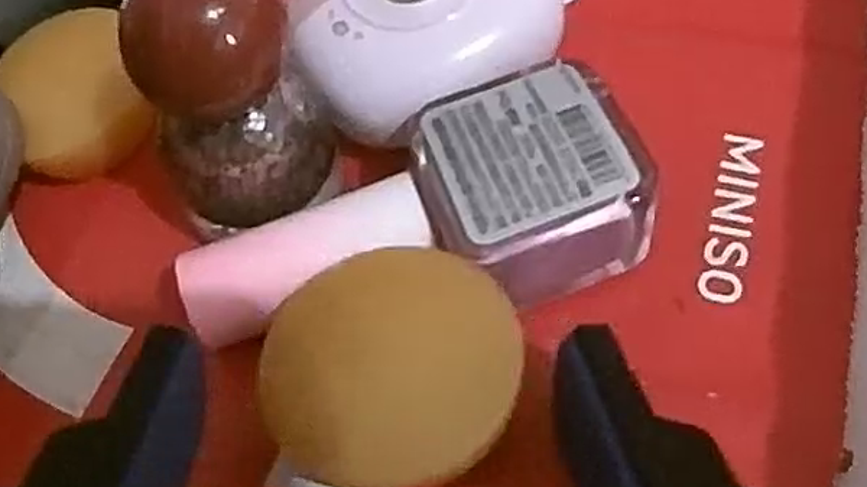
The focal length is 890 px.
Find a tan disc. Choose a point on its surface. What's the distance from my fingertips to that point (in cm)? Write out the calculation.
Where the fingertips would meet: pixel (382, 365), depth ≈ 12.9 cm
Tan disc: pixel (392, 367), depth ≈ 11.8 cm
Forward = object depth - fingertip depth = 11.8 - 12.9 = -1.1 cm
Right of the fingertips ≈ 0.1 cm
Down from the fingertips ≈ -0.3 cm
Total distance = √(forward² + right² + down²) = √((-1.1)² + 0.1² + (-0.3)²) = 1.1 cm
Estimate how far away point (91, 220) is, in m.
0.17
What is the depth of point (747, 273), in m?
0.14
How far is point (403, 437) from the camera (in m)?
0.11
